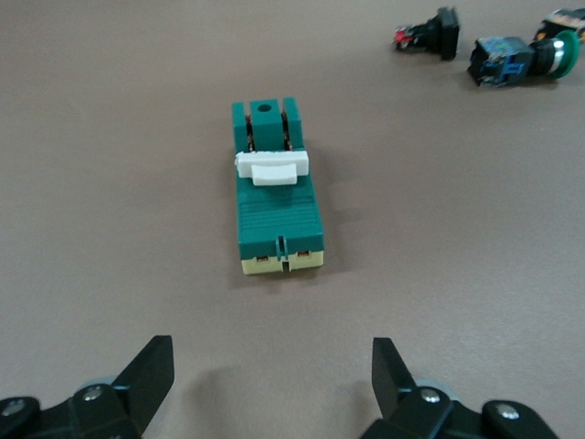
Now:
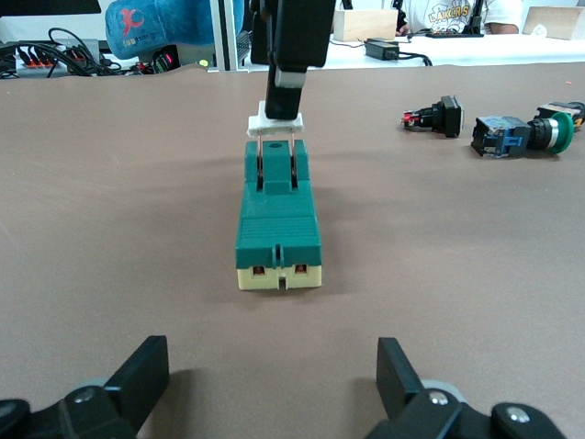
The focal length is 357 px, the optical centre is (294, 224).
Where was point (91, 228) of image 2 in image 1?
[78, 208]
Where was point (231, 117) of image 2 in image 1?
[202, 41]
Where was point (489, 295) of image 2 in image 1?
[482, 263]
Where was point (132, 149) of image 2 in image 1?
[98, 96]
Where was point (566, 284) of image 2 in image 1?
[553, 245]
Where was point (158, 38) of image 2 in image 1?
out of view
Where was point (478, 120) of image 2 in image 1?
[477, 43]
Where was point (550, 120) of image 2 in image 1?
[555, 41]
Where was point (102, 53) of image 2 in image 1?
out of view
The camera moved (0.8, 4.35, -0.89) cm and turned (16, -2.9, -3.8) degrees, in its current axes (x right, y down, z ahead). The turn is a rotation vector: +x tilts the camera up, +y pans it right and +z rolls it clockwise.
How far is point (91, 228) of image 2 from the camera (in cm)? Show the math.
Same point in image 1: (78, 208)
Lens distortion: small
With the camera's turn undone = (78, 208) rotated by (-16, 2.9, 3.8) degrees = (96, 294)
Shift in y = 294 − 228 = 66 px
Pixels from centre = 294 − 224 = 70 px
Depth = (focal length × move down − pixels from centre × move ahead) / shift = (357 × 4.35 − 70 × (-0.89)) / 66 = (1552.95 − (-62.3)) / 66 = 1615.25 / 66 = 24.5 cm
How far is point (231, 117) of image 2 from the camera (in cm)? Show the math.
Same point in image 1: (202, 41)
Lens distortion: small
With the camera's turn undone = (202, 41) rotated by (-16, 2.9, 3.8) degrees = (237, 150)
Shift in y = 150 − 117 = 33 px
Pixels from centre = 150 − 224 = -74 px
Depth = (focal length × move down − pixels from centre × move ahead) / shift = (357 × 4.35 − (-74) × (-0.89)) / 33 = (1552.95 − 65.86) / 33 = 1487.09 / 33 = 45.1 cm
